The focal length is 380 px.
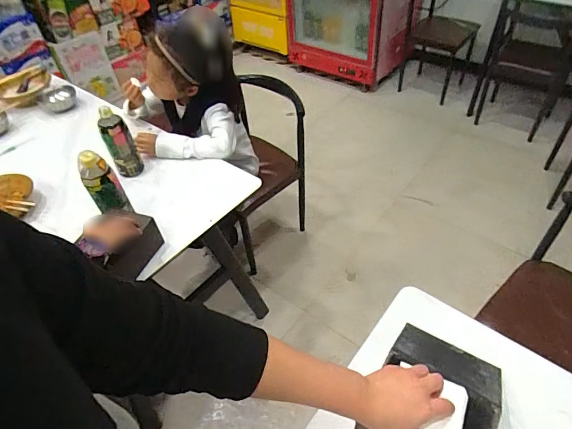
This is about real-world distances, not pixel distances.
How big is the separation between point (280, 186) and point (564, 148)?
4.632ft

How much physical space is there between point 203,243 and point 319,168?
3.088 feet

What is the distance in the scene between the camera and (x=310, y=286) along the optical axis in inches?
60.95

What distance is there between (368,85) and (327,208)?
1083 mm

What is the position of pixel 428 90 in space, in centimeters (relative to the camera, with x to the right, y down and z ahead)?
(91.1, -78.9, 235.3)

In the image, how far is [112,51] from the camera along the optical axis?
2.405 metres

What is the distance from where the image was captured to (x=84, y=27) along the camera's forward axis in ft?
7.415

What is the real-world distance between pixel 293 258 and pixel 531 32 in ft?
5.957

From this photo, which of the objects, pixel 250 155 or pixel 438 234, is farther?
pixel 438 234

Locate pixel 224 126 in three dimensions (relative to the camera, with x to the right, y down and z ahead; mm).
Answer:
(-172, -253, 1092)

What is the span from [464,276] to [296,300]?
687 millimetres

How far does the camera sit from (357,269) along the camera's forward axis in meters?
1.570

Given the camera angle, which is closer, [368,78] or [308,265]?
[308,265]

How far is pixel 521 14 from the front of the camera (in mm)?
1933

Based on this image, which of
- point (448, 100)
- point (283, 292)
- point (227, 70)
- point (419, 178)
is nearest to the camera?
point (227, 70)

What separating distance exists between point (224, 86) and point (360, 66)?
1400 millimetres

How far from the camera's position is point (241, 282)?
119.7 cm

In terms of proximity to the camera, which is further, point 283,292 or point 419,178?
point 419,178

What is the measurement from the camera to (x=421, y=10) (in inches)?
96.83

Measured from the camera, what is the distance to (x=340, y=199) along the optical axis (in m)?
1.811

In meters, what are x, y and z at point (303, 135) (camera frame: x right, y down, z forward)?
(0.064, -0.276, 1.319)

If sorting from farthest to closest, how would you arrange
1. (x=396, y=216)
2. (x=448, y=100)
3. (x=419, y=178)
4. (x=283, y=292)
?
(x=448, y=100)
(x=419, y=178)
(x=396, y=216)
(x=283, y=292)

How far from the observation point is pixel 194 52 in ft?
3.958
